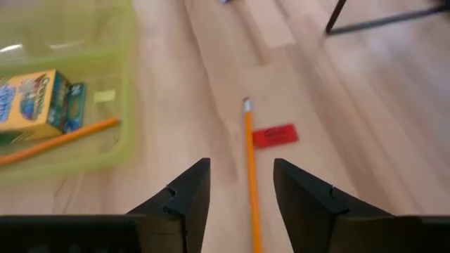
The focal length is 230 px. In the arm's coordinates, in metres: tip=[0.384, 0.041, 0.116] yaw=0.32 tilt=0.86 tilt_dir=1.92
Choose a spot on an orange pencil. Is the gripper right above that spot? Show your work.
Orange pencil: at (247, 106)
Spot straight below the gripper: (239, 210)
Offset right in the image: about 0.014 m
Offset up in the image: about 0.114 m
Image right, in the arm's axes = (cos(yaw), sin(yaw)) = (cos(0.32), sin(0.32)) = (0.949, 0.315)
Image up, in the arm's axes = (-sin(yaw), cos(yaw)) = (-0.315, 0.949)
Move = offset right * image right + offset up * image up = 0.014 * (0.949, 0.315) + 0.114 * (-0.315, 0.949) = (-0.023, 0.113) m
New position = tip + move = (0.384, 0.041) + (-0.023, 0.113) = (0.361, 0.154) m
Length of the move = sqrt((-0.023)^2 + 0.113^2) = 0.115 m
Lined up (within 0.02 m)? 0.115 >= 0.02, so no
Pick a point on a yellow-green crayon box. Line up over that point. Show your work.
Yellow-green crayon box: at (33, 98)
Spot straight below the gripper: (239, 210)
Offset right in the image: about -0.211 m
Offset up in the image: about 0.106 m
Image right, in the arm's axes = (cos(yaw), sin(yaw)) = (cos(0.32), sin(0.32)) = (0.949, 0.315)
Image up, in the arm's axes = (-sin(yaw), cos(yaw)) = (-0.315, 0.949)
Move = offset right * image right + offset up * image up = -0.211 * (0.949, 0.315) + 0.106 * (-0.315, 0.949) = (-0.234, 0.034) m
New position = tip + move = (0.384, 0.041) + (-0.234, 0.034) = (0.150, 0.075) m
Length of the move = sqrt((-0.234)^2 + 0.034^2) = 0.236 m
Already lined up (within 0.02 m)? 0.236 >= 0.02, so no
